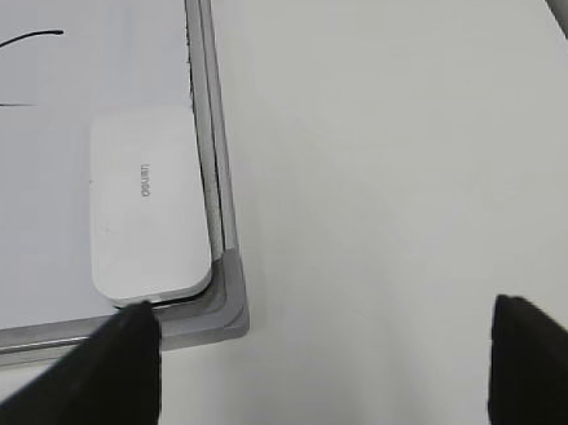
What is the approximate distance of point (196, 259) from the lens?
328 millimetres

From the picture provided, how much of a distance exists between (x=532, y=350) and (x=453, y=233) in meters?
0.28

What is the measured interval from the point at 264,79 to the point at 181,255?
171mm

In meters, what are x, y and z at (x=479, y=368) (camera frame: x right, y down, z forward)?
(0.102, 0.082, 0.325)

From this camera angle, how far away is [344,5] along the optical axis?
495 mm

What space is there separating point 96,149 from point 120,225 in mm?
61

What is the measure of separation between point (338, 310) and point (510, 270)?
0.10 meters

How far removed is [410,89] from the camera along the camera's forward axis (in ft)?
1.45

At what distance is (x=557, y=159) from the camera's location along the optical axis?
1.330 ft

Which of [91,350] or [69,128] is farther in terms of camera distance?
[69,128]

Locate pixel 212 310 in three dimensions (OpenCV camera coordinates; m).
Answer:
(-0.037, 0.051, 0.333)

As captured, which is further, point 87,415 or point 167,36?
point 167,36

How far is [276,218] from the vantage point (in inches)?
15.05

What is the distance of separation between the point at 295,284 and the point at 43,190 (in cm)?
16.0

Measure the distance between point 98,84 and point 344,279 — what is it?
0.710ft

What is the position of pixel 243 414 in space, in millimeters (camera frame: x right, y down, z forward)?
(-19, 99, 316)

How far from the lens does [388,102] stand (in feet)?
1.43

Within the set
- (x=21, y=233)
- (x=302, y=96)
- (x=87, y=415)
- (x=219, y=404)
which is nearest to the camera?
(x=87, y=415)

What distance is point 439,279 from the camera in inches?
14.02

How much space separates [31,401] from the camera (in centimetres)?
8.5

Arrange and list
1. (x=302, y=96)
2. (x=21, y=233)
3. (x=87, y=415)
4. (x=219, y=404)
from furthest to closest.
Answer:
(x=302, y=96) → (x=21, y=233) → (x=219, y=404) → (x=87, y=415)

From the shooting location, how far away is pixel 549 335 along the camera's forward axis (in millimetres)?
100

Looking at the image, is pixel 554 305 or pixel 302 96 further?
pixel 302 96
